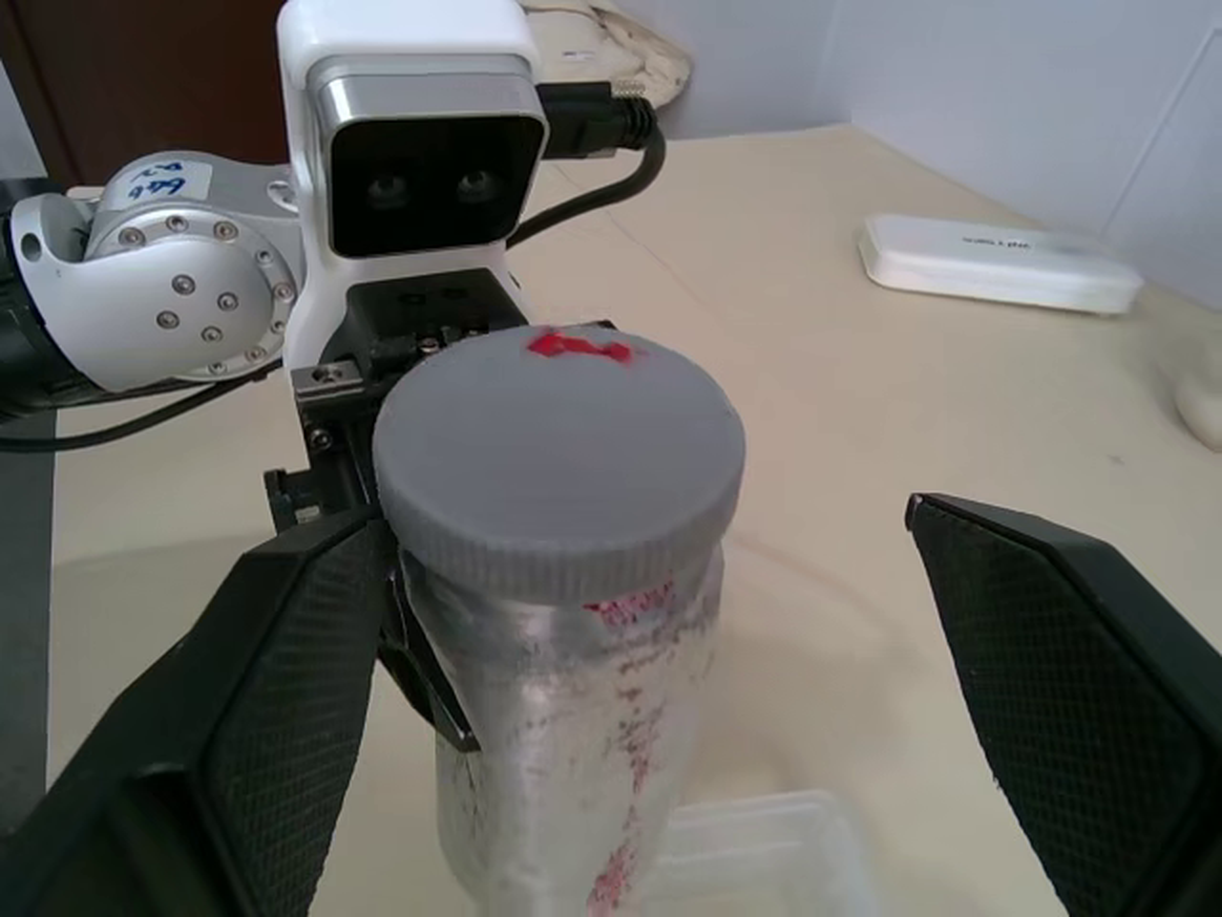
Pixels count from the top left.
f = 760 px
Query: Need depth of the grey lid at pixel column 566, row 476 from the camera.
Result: ~3.7 inches
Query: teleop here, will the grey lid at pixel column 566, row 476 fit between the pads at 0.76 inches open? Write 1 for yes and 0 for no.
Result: 0
